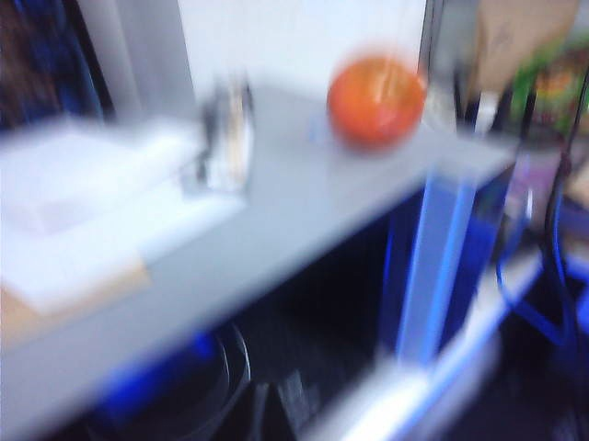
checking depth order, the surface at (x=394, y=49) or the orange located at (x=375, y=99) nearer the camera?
The orange located at (x=375, y=99)
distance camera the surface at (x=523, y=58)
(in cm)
84.5 cm
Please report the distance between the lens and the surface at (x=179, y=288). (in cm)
21.5 cm
